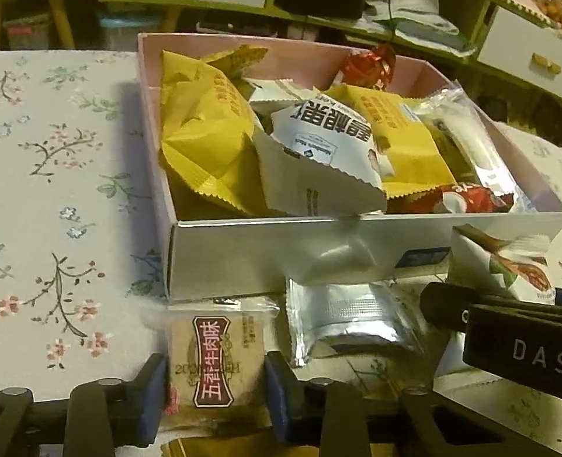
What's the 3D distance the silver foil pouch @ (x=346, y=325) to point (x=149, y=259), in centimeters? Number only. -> 9.7
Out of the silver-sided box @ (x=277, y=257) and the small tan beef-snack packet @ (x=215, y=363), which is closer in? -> small tan beef-snack packet
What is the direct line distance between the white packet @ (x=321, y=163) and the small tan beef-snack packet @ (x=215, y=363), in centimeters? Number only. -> 8.5
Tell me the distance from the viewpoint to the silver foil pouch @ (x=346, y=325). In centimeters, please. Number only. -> 18.1
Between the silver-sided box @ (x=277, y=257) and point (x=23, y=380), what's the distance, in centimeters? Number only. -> 11.7
